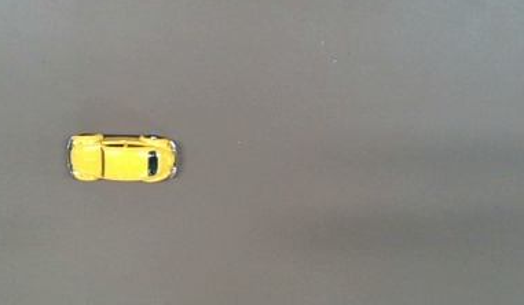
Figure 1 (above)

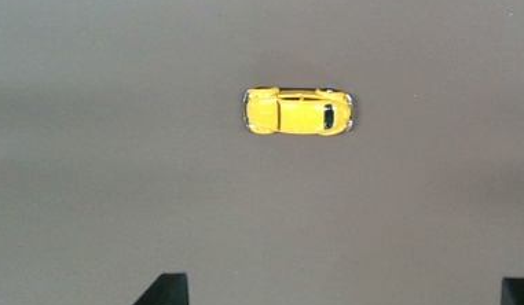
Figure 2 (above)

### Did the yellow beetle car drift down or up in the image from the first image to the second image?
up

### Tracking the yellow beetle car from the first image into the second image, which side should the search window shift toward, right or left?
right

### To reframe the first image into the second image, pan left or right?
left

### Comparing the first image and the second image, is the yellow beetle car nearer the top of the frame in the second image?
yes

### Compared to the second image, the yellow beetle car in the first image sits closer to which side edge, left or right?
left

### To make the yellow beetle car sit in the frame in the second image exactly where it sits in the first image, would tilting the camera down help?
no

